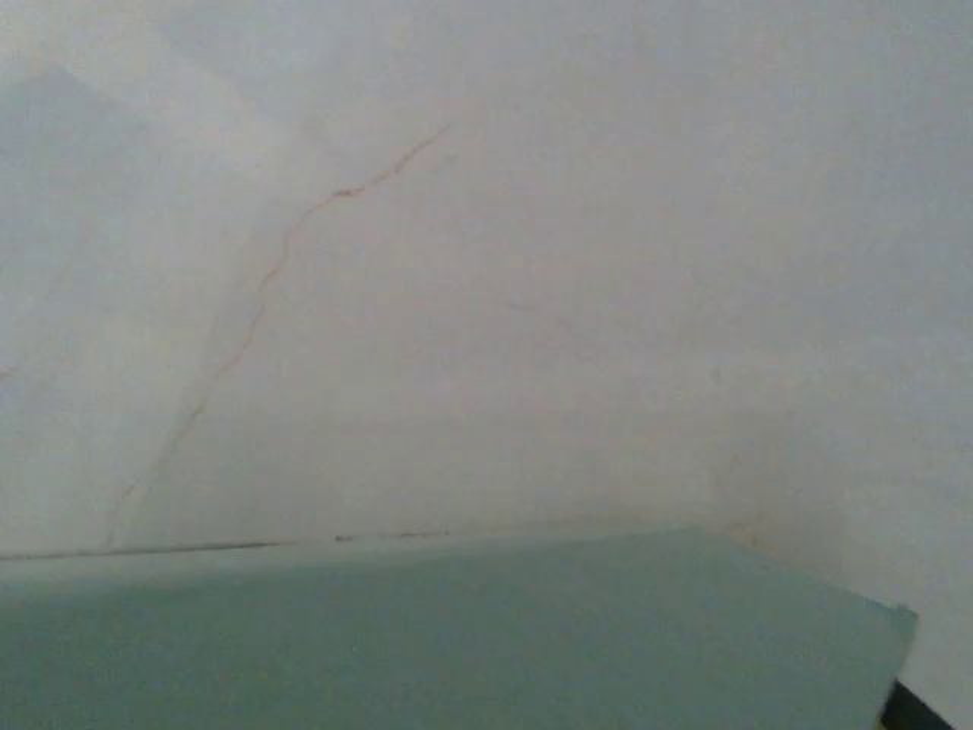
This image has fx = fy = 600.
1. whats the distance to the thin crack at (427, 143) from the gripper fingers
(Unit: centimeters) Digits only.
15.1
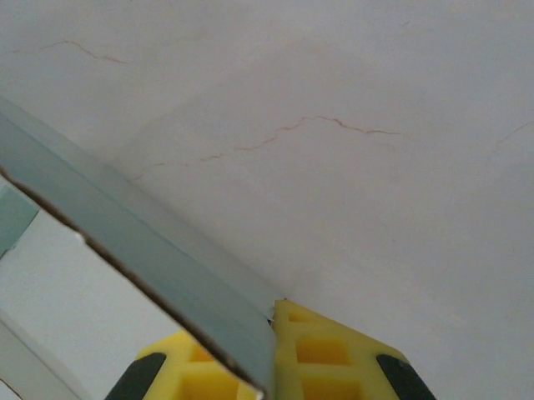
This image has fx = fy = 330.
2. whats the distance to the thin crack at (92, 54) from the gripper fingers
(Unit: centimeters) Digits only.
30.0
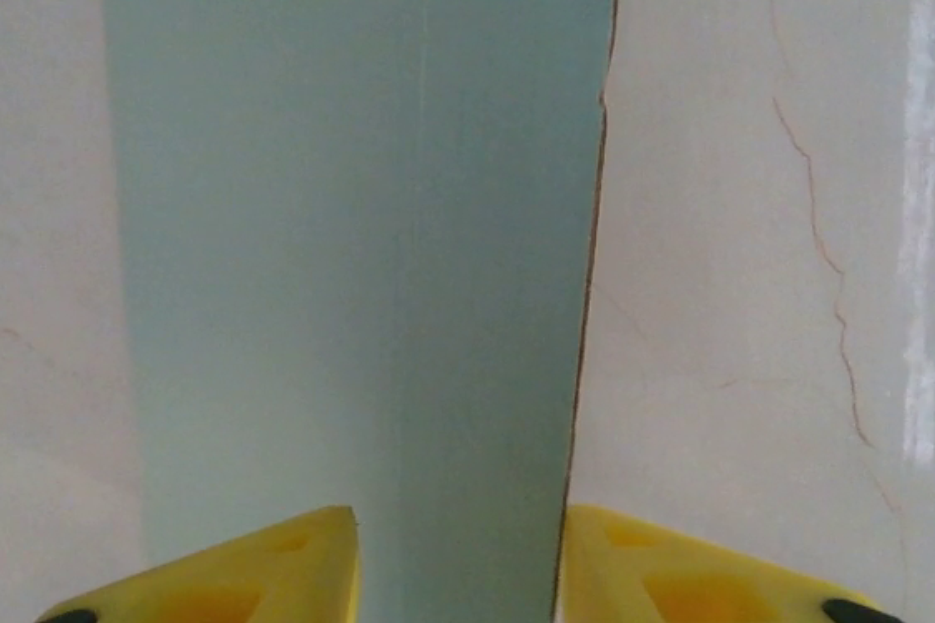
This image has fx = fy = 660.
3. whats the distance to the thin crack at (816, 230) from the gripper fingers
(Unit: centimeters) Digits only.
13.1
